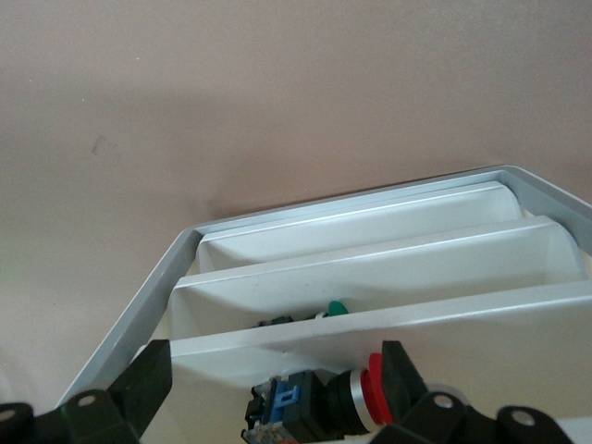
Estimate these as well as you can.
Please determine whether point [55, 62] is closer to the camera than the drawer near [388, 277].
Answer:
No
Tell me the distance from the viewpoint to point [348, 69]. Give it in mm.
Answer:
268 mm
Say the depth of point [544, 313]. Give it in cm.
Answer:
16.1 cm
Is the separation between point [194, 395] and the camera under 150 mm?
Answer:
No
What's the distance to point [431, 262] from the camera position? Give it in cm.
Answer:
22.9 cm
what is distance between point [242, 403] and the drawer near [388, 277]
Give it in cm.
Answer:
11.8 cm
